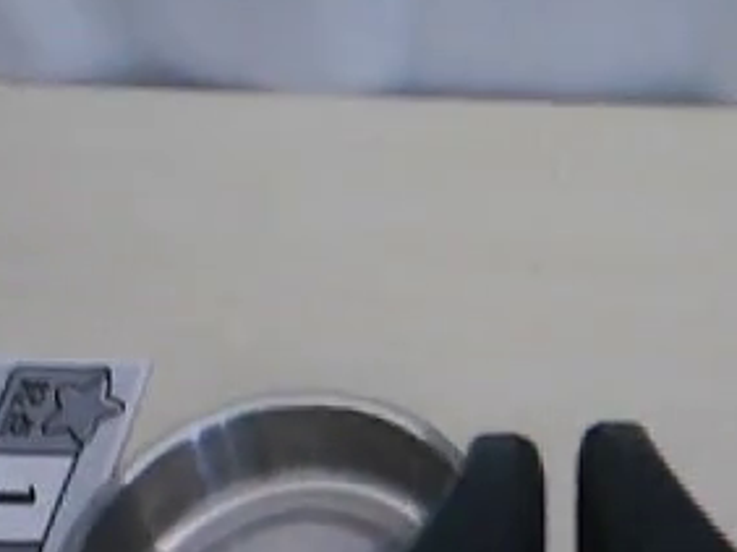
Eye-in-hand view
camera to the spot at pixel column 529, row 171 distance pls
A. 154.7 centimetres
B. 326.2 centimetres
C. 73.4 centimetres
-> C
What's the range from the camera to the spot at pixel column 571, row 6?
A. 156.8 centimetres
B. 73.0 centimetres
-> B
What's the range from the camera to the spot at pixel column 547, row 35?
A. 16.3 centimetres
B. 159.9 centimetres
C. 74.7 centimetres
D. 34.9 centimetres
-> C
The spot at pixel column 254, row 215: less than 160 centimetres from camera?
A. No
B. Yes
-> B
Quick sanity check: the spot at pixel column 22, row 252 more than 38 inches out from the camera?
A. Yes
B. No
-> B
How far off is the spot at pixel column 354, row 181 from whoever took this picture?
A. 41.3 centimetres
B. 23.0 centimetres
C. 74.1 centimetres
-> C
